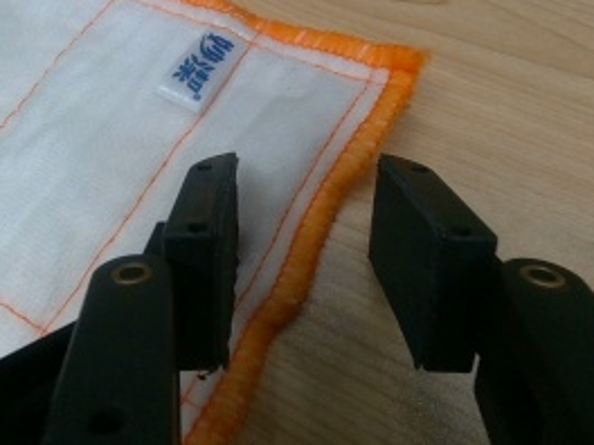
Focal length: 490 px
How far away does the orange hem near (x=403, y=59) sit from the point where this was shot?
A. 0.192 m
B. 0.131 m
B
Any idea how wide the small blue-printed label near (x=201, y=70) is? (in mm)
14 mm.
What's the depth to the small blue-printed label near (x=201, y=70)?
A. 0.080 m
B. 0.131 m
B
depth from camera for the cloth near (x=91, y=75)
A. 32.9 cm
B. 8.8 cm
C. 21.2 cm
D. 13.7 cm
D
